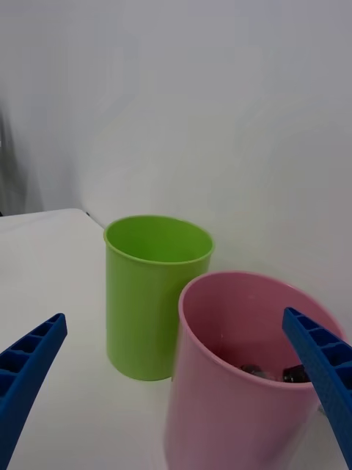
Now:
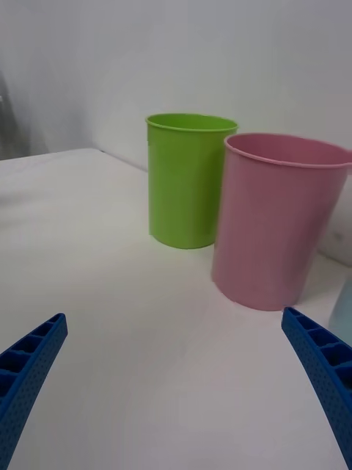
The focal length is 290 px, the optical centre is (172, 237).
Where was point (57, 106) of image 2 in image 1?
[52, 157]
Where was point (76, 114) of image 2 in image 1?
[68, 169]
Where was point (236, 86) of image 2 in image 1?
[223, 185]
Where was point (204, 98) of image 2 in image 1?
[190, 188]
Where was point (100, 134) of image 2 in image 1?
[88, 195]
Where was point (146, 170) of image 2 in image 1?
hidden
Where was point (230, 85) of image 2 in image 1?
[217, 183]
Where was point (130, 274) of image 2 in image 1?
[63, 424]
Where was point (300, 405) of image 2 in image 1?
out of view
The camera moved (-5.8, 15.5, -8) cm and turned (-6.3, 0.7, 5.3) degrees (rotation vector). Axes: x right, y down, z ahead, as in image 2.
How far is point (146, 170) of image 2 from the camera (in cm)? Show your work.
In image 1: hidden, so can't triangulate
Depth ≈ 93.2 cm
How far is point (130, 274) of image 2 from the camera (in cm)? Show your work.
In image 1: (63, 424)
Lens distortion: small
Without the rotation = (63, 424) rotated by (6.3, -0.7, -5.3) degrees = (81, 391)
Parallax in y = 391 - 274 = 117 px
Pixels from centre = 391 - 237 = 154 px
Depth = (focal length · move down - pixels from centre · move ahead) / parallax = (290 · 15.5 - 154 · (-8)) / 117 = (4495 - (-1232)) / 117 = 5727 / 117 = 48.9 cm
